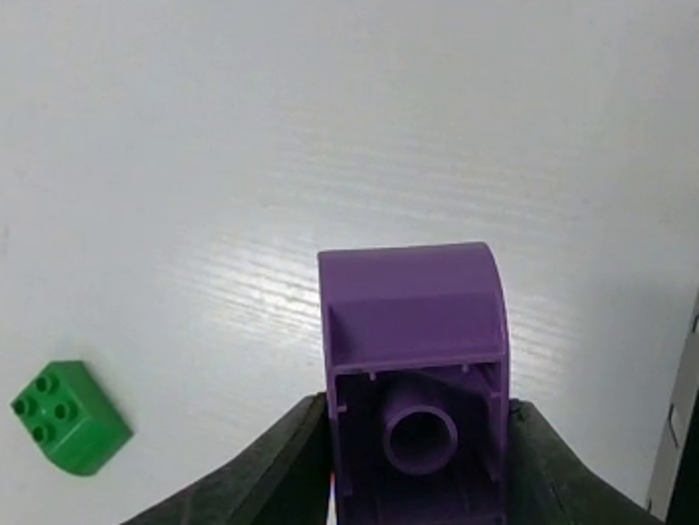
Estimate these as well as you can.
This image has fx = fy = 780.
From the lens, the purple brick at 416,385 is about 14.2 centimetres away.
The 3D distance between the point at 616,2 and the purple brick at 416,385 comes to 23.2 centimetres.
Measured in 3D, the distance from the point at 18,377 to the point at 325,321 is 31.6 centimetres.
